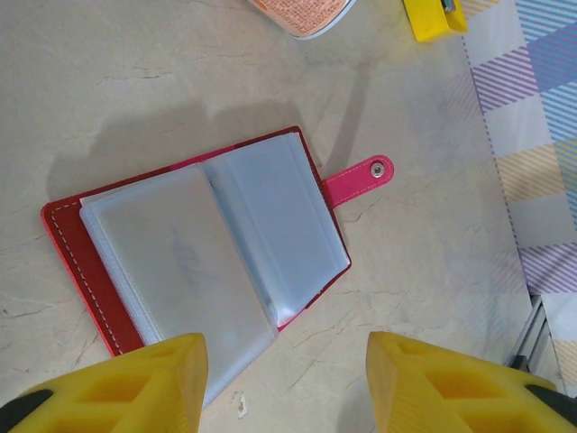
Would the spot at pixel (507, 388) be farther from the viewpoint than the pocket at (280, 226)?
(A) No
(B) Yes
(A) No
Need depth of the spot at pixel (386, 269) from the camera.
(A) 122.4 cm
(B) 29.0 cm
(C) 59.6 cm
(B) 29.0 cm
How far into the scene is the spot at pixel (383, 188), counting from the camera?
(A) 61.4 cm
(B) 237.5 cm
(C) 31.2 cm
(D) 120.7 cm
(C) 31.2 cm
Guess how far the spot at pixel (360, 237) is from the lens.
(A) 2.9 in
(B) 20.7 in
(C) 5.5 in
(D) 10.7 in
(D) 10.7 in
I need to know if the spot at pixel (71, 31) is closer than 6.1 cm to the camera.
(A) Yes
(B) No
(B) No
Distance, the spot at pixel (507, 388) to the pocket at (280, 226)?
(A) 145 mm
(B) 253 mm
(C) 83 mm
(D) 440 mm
(A) 145 mm
